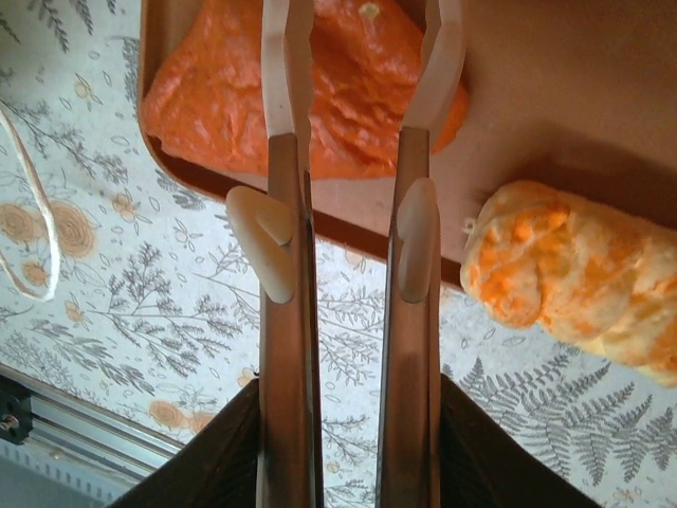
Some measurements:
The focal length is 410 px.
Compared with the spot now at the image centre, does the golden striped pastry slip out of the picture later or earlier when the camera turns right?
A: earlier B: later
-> B
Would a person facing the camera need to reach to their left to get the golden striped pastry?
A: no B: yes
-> B
